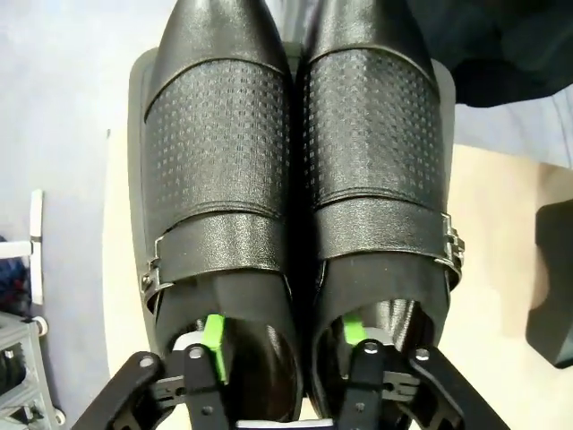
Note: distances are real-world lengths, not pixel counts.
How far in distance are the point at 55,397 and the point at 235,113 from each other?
174.3 centimetres

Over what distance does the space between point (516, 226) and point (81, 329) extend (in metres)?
1.48

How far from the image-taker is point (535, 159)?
1.09 m

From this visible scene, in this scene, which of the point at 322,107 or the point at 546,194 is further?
the point at 546,194

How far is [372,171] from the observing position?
0.12m

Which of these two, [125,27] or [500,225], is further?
[125,27]

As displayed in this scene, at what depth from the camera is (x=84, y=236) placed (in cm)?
112.4

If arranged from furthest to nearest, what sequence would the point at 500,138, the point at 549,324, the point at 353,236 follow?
1. the point at 500,138
2. the point at 549,324
3. the point at 353,236

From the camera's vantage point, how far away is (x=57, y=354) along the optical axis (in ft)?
3.68

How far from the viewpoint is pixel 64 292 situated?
44.10 inches

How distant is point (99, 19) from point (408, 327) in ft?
5.64

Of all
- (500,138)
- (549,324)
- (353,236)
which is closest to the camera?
(353,236)

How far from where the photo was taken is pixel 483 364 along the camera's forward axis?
0.30 m

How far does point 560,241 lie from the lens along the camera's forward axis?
10.63 inches

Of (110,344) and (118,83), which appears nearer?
(110,344)

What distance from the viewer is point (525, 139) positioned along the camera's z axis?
108.9 cm

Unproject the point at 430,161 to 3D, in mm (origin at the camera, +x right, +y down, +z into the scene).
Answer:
(60, -30, 129)

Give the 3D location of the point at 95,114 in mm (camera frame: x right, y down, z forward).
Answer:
(-824, -490, 1114)

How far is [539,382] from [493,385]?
0.09 metres

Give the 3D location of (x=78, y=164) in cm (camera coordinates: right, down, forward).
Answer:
(-88.8, -27.8, 111.6)

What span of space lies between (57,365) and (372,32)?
1663 millimetres

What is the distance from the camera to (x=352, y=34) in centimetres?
12.6

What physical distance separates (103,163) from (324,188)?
1285mm
